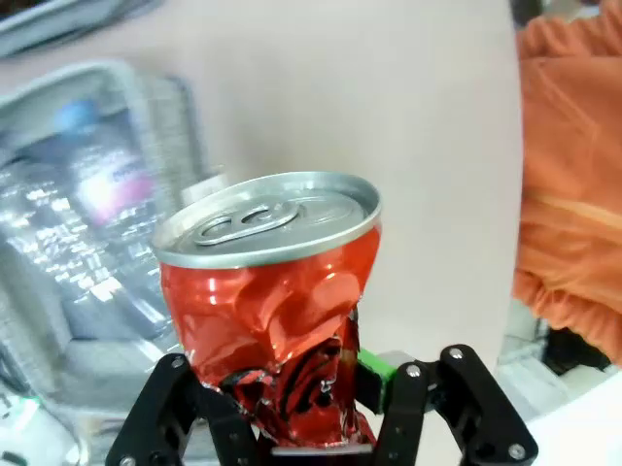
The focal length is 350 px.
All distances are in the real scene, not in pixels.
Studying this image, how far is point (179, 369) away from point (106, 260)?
0.248m

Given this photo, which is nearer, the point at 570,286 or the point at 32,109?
the point at 32,109

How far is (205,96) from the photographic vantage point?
10.83 inches

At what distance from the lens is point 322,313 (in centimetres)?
9.0

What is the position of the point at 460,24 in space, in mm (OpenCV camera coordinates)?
(151, -219, 288)

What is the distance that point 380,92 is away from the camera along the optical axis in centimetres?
29.9

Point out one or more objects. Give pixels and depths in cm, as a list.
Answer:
- red can (270, 309): 8.4 cm

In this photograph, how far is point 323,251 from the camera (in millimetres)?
87

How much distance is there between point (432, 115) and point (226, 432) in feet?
1.054

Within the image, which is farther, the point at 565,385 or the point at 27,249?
the point at 565,385

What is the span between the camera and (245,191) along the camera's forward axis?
13.5 centimetres

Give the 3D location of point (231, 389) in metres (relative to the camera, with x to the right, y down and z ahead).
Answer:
(-0.022, 0.040, 0.087)

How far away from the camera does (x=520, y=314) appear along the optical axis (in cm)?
156.5

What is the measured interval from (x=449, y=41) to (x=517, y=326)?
1727mm

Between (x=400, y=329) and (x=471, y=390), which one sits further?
(x=400, y=329)

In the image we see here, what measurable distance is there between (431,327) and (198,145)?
1.049 feet

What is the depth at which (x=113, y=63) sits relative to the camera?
15.8 centimetres

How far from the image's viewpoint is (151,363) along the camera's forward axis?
31.5 cm
